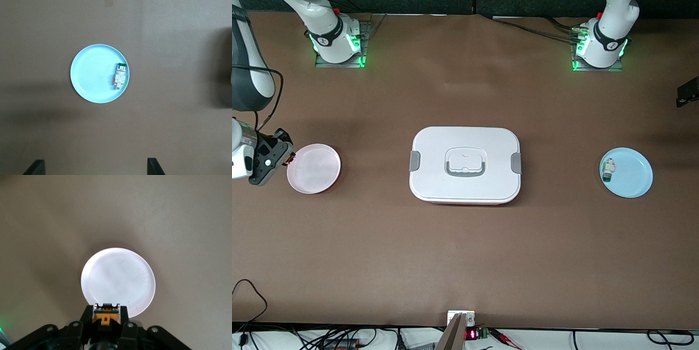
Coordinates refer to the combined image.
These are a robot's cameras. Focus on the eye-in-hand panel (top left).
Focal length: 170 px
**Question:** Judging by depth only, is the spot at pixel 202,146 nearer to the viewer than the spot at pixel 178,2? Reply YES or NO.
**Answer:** NO

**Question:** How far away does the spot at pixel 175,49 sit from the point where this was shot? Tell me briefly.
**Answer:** Around 54.8cm.

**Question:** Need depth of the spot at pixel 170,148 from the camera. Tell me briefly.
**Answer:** It's 62.6cm away.

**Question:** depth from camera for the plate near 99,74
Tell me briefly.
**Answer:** Close to 55.7cm.

